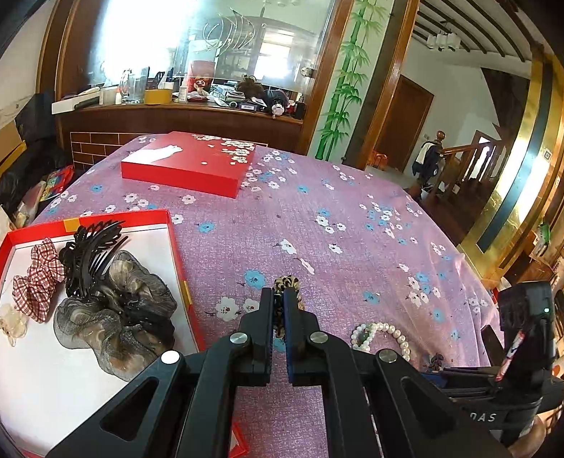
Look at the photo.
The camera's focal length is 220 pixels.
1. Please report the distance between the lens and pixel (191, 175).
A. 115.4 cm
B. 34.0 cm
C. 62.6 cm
B.
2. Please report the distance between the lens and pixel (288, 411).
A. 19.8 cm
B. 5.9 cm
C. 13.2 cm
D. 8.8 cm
C.
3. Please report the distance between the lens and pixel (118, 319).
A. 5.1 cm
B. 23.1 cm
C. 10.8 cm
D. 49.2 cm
C.
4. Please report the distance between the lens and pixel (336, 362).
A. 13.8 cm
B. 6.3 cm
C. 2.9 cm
B.
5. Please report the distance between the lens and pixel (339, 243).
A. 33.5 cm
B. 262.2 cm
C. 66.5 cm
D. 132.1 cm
A.
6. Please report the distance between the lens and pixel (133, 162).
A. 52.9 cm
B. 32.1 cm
B.
